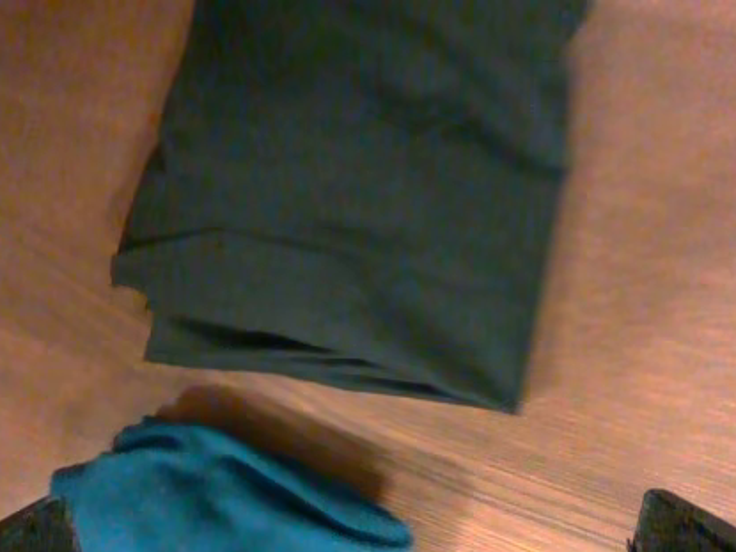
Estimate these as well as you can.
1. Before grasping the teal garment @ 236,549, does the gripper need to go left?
yes
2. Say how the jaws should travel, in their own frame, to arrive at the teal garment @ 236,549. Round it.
left: 2 inches, then down: 6 inches, then forward: 5 inches
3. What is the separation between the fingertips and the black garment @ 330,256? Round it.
8 inches
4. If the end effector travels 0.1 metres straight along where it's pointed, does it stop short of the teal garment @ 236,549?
yes
